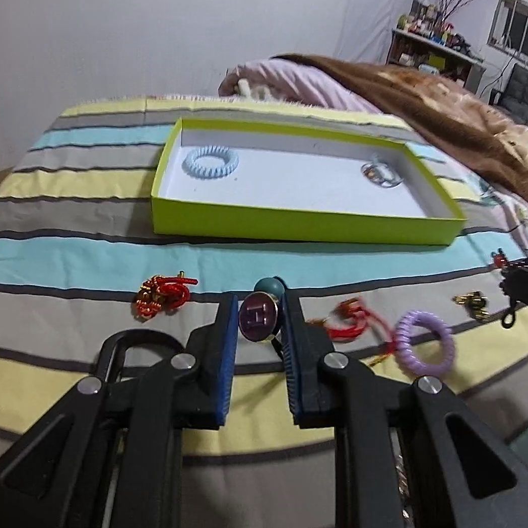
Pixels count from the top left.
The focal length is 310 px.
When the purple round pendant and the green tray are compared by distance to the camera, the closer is the purple round pendant.
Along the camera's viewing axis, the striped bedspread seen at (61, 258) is 7.6 inches out.
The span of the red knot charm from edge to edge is 0.9 inches.
